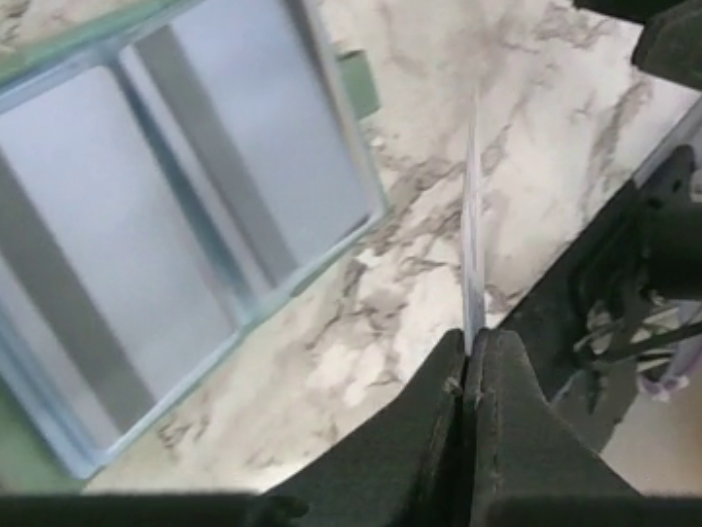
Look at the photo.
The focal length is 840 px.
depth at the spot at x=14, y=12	9 inches
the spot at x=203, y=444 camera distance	11 inches
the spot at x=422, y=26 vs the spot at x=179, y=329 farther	the spot at x=422, y=26
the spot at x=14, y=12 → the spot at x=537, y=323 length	11 inches
